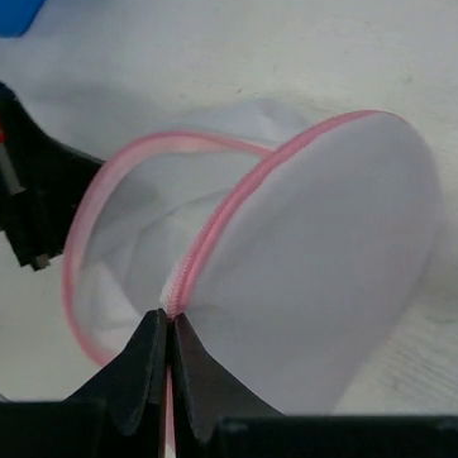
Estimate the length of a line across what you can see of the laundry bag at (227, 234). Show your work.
True span ≈ 19.3 cm
Endpoints: (85, 197), (415, 283)
Span in pixels = sqrt((415 - 85)^2 + (283 - 197)^2) = 341 px
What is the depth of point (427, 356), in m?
0.266
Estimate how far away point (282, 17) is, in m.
0.307
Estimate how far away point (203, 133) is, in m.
0.327
